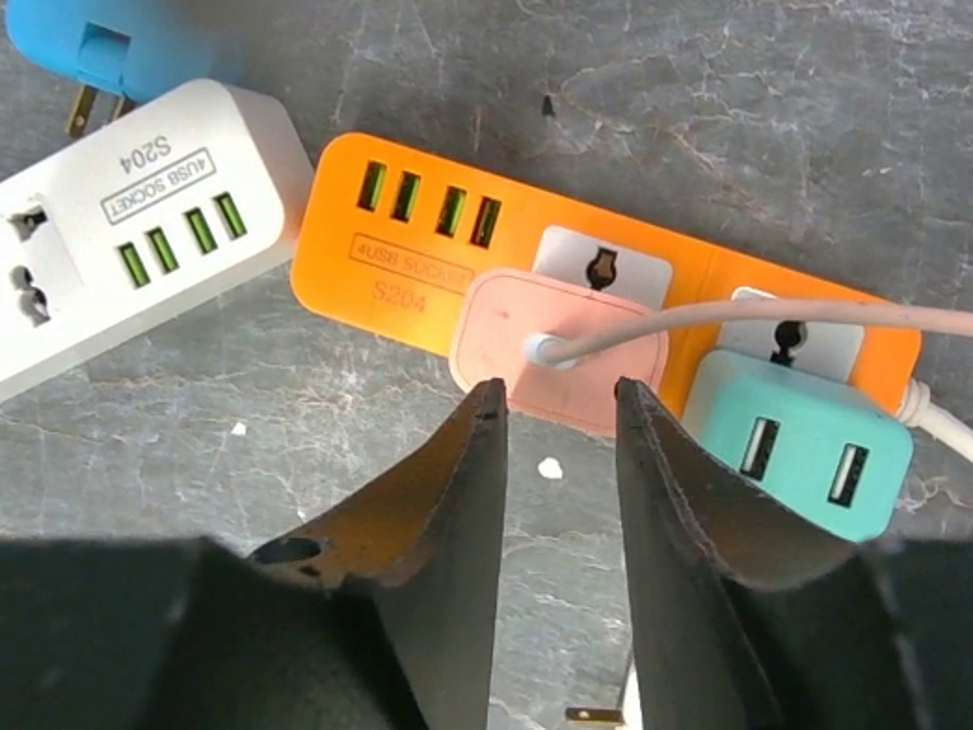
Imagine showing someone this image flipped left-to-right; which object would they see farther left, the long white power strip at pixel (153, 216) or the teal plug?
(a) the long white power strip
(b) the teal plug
(b) the teal plug
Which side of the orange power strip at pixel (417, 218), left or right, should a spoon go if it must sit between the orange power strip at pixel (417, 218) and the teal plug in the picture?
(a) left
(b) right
(b) right
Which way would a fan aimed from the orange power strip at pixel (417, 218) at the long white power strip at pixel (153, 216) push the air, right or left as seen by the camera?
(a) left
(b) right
(a) left
